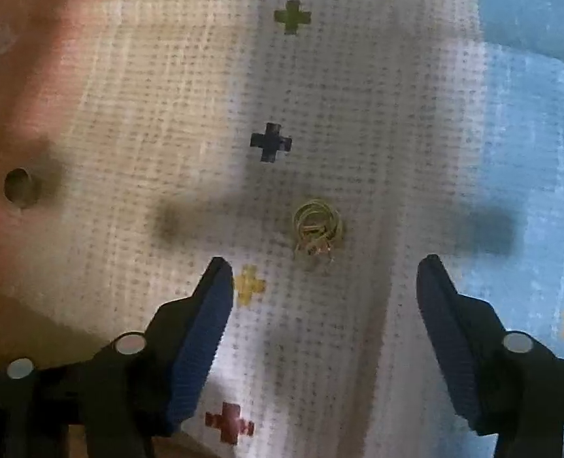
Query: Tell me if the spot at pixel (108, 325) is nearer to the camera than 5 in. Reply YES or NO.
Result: NO
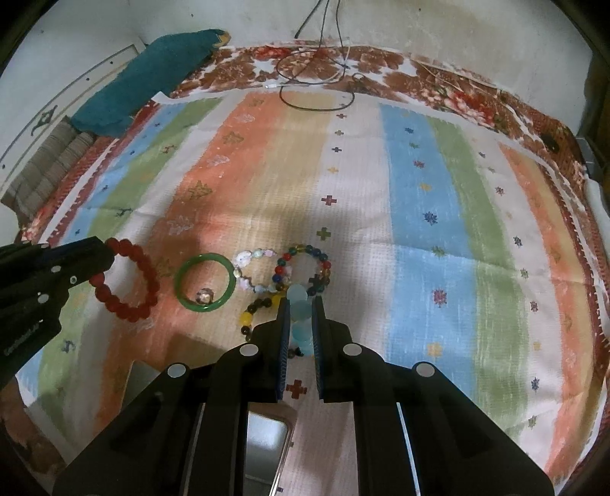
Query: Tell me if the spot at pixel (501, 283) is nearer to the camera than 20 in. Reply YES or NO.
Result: YES
